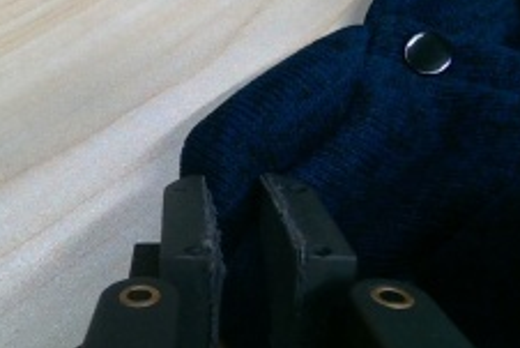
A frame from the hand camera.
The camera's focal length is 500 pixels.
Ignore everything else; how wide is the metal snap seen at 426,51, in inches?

0.4

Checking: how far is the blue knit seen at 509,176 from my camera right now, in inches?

3.8

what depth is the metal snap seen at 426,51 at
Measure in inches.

4.4

